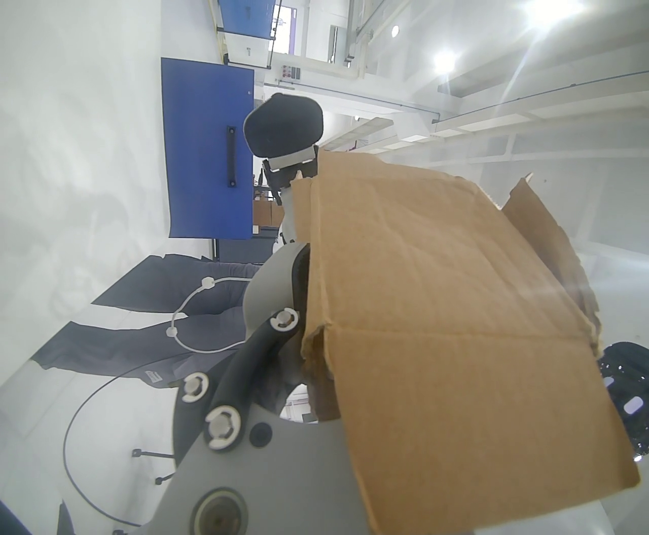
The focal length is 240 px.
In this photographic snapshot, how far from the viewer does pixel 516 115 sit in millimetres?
4601

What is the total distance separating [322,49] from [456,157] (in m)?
4.47

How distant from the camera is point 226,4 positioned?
143.30 inches

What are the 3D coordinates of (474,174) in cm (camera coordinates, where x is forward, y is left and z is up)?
(583.7, -393.1, 228.7)

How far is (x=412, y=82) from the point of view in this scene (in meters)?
5.89

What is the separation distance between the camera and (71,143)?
0.22 meters

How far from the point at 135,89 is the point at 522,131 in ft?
22.78

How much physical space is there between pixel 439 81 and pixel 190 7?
5415 mm

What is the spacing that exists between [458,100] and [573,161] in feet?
11.33

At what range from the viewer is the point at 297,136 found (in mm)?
182

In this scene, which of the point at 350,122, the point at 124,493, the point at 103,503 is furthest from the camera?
the point at 350,122

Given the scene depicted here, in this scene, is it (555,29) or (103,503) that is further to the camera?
(555,29)

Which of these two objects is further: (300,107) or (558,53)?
(558,53)

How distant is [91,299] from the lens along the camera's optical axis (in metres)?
0.26

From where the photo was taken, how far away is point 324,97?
6.15 m

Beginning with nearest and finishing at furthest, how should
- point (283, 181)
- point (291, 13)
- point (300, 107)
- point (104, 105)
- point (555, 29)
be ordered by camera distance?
point (300, 107) → point (283, 181) → point (104, 105) → point (555, 29) → point (291, 13)

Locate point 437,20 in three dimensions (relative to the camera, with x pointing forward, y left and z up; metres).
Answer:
(4.502, -2.469, 5.005)

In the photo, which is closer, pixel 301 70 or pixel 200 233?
pixel 200 233

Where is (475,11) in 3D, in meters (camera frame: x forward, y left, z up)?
(3.838, -2.863, 4.562)

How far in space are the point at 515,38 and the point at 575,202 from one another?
297.5cm

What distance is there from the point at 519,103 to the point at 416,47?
2.62m

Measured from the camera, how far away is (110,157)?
0.29 metres

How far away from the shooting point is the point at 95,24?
8.96 inches
